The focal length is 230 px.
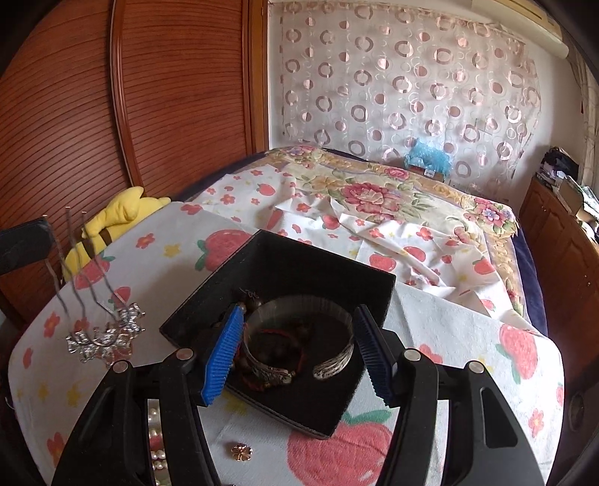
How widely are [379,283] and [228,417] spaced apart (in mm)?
157

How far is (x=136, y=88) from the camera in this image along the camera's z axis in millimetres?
499

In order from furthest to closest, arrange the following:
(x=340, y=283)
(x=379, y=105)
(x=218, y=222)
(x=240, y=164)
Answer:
(x=379, y=105) > (x=240, y=164) > (x=218, y=222) > (x=340, y=283)

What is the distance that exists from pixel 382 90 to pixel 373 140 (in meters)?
0.46

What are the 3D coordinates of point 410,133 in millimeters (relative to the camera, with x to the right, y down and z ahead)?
(903, -956, 1523)

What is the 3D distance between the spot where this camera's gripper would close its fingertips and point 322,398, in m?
0.07

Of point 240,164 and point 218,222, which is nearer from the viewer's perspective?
point 218,222

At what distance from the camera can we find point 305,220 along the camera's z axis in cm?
74.8

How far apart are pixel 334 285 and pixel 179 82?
982mm

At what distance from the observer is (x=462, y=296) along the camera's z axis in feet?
1.57

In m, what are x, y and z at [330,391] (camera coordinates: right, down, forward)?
(0.023, 0.103, 0.146)

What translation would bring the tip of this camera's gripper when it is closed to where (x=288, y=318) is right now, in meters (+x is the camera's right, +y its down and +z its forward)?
(-0.010, 0.021, 0.066)

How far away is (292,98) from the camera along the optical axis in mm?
1767

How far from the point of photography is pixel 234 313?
0.352 ft

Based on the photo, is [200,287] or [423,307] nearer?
[200,287]

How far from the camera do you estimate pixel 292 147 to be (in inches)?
51.72

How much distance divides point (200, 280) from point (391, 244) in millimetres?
595

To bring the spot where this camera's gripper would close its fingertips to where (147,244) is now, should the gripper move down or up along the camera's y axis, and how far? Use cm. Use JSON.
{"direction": "up", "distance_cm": 4.7}

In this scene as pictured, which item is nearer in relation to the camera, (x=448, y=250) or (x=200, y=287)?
(x=200, y=287)

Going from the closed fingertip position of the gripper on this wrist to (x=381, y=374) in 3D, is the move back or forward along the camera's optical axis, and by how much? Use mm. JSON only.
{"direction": "back", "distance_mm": 55}

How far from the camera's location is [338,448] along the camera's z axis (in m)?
0.12

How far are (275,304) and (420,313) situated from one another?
0.14m

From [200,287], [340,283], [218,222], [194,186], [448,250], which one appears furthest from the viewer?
[194,186]

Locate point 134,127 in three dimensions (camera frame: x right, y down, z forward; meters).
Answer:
(-0.585, -0.446, 0.576)

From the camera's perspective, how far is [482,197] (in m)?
1.42

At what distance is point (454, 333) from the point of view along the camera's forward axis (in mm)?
182

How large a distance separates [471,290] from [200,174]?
1131 millimetres
